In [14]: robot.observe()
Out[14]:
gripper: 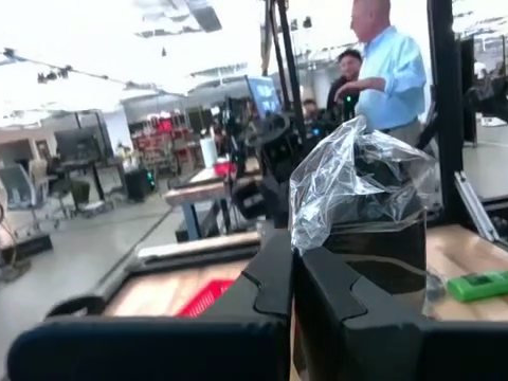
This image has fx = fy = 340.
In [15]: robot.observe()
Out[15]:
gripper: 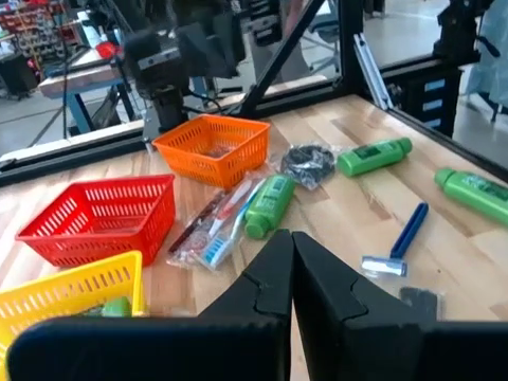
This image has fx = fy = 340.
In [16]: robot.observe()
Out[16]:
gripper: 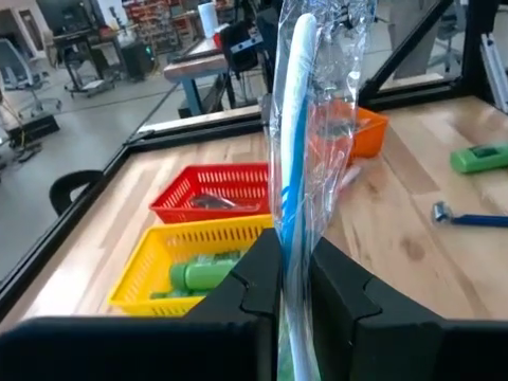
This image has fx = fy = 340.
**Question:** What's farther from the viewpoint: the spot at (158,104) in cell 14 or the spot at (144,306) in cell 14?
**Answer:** spot at (158,104) in cell 14

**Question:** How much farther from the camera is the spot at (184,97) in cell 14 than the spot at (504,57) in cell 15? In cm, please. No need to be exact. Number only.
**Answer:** 293

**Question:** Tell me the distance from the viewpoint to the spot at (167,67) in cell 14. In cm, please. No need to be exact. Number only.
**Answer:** 487

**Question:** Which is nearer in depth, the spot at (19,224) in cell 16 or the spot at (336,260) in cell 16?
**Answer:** spot at (336,260) in cell 16

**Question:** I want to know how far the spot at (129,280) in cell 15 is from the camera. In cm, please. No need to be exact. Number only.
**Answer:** 32

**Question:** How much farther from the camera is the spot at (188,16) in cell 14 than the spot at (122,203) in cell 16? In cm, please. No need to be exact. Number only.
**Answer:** 406

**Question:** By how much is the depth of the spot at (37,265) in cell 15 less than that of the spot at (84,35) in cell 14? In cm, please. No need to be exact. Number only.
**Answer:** 414

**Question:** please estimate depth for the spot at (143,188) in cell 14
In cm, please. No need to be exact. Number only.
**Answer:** 508

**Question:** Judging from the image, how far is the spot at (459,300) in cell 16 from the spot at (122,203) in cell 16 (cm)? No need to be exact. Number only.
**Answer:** 53

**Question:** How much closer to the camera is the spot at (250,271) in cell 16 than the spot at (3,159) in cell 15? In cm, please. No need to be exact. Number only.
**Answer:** 62

